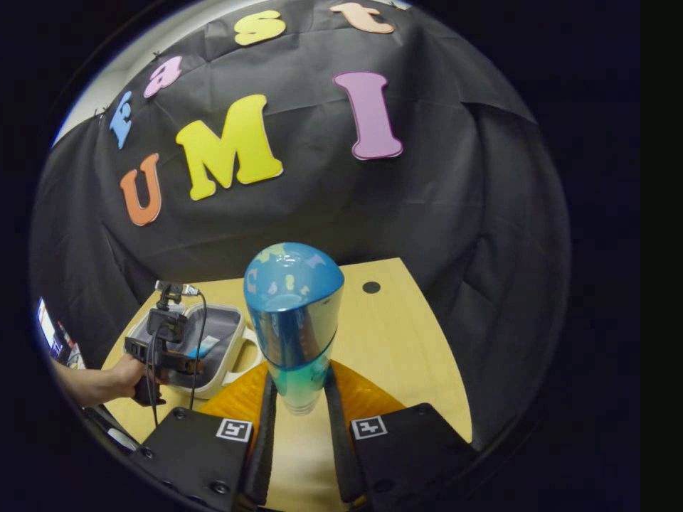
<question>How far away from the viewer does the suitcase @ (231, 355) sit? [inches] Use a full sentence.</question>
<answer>The estimated depth of the suitcase @ (231, 355) from the camera is 16.0 in.</answer>
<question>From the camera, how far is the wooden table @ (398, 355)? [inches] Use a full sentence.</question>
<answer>Along the camera's viewing axis, the wooden table @ (398, 355) is 17.7 in out.</answer>
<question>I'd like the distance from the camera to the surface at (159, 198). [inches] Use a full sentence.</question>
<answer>In this image, the depth of the surface at (159, 198) is roughly 25.7 in.</answer>
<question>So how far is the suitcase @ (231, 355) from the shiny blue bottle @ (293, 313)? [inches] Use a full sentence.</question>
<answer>In the real scene, the suitcase @ (231, 355) and the shiny blue bottle @ (293, 313) are separated by 18.7 in, point to point.</answer>
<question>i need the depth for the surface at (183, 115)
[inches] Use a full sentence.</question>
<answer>The estimated depth of the surface at (183, 115) from the camera is 19.4 in.</answer>
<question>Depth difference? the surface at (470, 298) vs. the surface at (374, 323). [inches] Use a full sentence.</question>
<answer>The extra depth of the surface at (470, 298) over the surface at (374, 323) is 15.7 in.</answer>
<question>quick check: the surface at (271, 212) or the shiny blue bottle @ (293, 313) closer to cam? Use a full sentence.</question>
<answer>When the surface at (271, 212) and the shiny blue bottle @ (293, 313) are compared by distance to the camera, the closer is the shiny blue bottle @ (293, 313).</answer>
